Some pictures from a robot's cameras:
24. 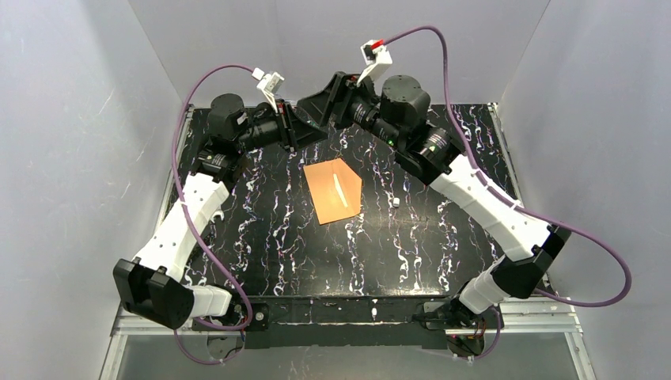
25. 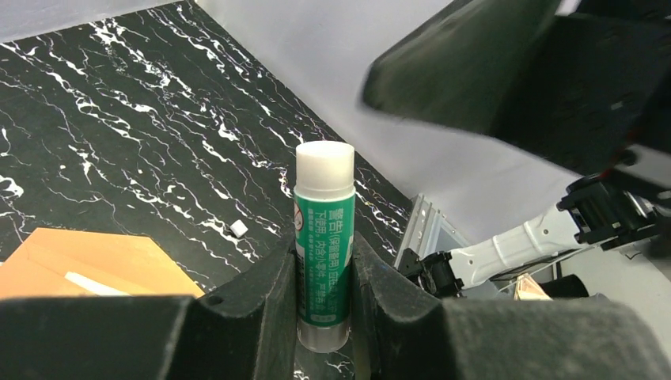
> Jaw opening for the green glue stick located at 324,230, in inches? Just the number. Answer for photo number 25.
0.7
